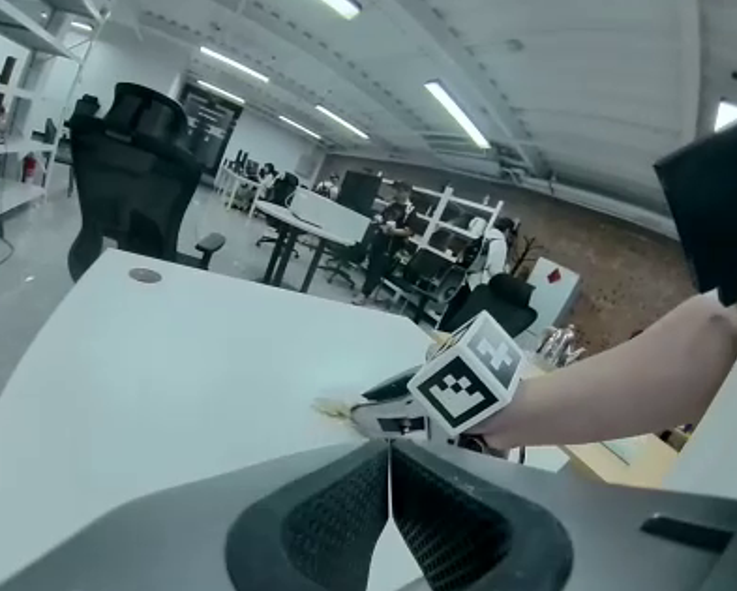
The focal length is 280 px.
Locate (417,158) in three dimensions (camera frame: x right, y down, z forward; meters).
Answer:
(0.913, -2.637, 5.108)

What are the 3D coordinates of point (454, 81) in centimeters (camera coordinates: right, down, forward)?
(96.3, -248.3, 275.7)

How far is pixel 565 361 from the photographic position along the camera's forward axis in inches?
42.44

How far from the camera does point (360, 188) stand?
181.42 inches

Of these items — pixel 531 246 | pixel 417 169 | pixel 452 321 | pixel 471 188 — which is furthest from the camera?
pixel 417 169

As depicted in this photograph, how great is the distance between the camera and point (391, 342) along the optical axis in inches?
25.81

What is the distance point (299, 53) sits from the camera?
3421mm

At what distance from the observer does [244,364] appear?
0.355 metres

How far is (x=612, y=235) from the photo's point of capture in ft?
9.547

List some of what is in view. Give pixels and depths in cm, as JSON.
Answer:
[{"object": "table", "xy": [150, 374], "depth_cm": 26.0}]

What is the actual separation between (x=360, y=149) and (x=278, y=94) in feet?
6.543

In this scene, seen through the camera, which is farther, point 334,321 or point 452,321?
point 452,321

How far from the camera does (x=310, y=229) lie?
2293mm

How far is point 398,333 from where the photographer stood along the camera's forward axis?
0.740 m

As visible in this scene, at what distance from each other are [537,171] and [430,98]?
1.798 metres

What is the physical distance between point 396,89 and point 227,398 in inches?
179.46

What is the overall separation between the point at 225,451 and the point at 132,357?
6.18 inches

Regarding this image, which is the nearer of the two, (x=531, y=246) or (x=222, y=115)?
(x=531, y=246)
